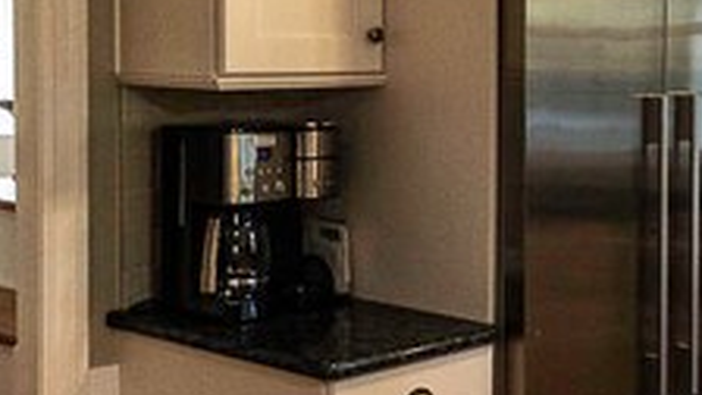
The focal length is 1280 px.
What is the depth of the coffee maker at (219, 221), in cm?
254.1
